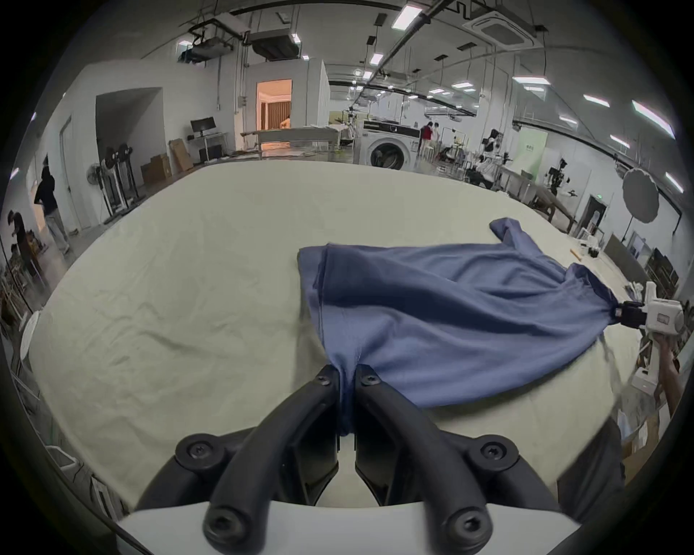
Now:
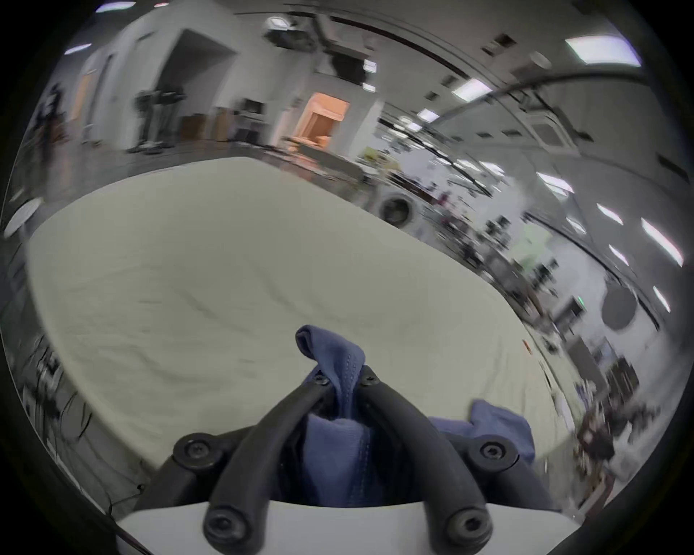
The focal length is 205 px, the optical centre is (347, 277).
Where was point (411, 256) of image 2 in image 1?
[420, 190]
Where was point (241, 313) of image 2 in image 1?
[224, 333]
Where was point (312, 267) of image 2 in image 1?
[306, 238]
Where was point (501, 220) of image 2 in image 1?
[493, 134]
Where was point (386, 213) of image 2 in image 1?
[377, 164]
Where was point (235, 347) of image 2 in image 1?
[225, 386]
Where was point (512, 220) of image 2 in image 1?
[504, 131]
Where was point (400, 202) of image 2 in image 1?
[386, 148]
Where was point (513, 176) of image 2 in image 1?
[487, 88]
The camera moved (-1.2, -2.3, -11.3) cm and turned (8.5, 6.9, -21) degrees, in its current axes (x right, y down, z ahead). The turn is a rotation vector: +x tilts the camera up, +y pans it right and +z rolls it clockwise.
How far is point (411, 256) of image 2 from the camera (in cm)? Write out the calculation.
Match in image 1: (420, 190)
Lens distortion: too large to triangulate
Estimated depth ≈ 85.9 cm
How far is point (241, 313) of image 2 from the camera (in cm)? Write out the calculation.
Match in image 1: (224, 333)
Lens distortion: too large to triangulate
Estimated depth ≈ 27.6 cm
